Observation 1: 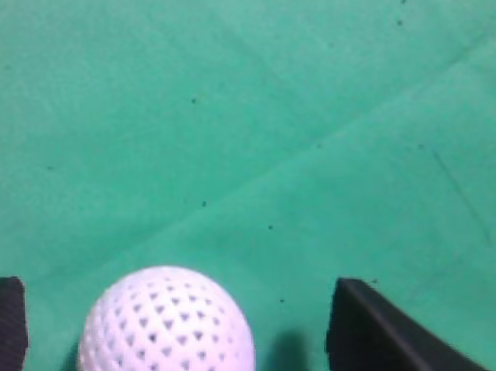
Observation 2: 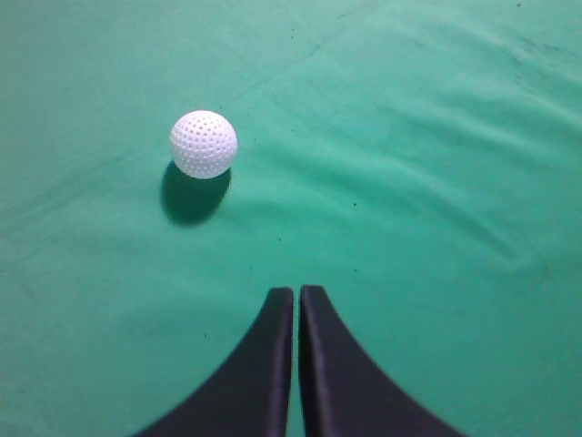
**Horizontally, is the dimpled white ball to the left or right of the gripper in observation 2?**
Left

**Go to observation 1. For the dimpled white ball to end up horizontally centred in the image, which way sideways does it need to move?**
Right

